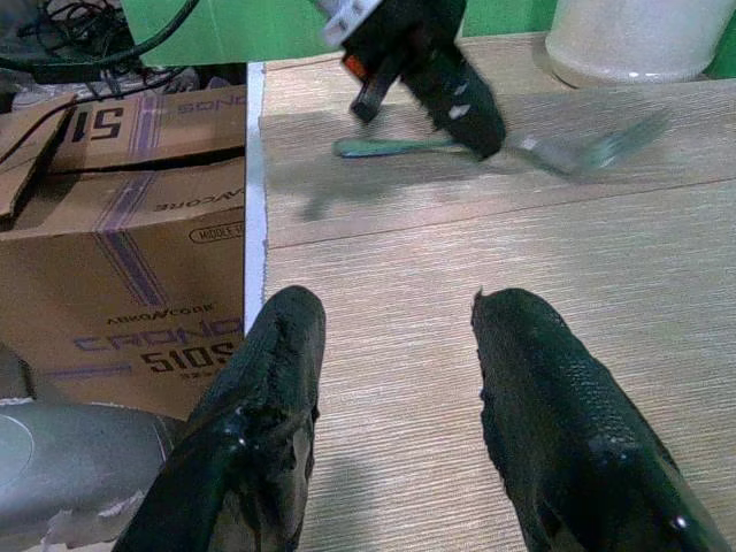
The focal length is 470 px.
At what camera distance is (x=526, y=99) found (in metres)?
0.31

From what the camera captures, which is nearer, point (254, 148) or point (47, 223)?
point (254, 148)

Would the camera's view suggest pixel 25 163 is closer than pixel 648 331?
No

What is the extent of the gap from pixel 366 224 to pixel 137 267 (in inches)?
16.99

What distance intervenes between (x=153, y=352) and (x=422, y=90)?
2.037ft

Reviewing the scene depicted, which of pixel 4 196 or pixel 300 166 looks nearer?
pixel 300 166

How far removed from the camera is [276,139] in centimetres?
31.9

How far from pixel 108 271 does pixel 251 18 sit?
14.44 inches

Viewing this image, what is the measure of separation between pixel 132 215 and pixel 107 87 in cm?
39.3

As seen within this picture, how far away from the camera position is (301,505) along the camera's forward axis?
0.251 feet

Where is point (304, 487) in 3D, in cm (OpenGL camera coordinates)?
(-1.1, -3.6, -7.7)

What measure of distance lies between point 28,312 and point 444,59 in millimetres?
645

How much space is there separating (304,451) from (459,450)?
0.12 m

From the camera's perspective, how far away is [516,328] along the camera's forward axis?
7.9cm

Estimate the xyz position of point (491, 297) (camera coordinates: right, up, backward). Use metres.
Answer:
(0.025, -0.005, -0.095)

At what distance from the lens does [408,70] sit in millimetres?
227

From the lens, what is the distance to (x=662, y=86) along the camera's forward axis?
296 millimetres

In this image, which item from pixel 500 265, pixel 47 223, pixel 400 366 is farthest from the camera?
pixel 47 223

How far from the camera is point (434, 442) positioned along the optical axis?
17.6cm

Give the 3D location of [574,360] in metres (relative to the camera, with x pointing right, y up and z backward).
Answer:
(0.030, -0.013, -0.067)

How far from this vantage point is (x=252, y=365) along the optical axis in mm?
69

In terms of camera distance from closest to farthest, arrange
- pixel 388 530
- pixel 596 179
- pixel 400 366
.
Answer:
pixel 388 530, pixel 400 366, pixel 596 179

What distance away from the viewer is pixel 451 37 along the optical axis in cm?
21.9
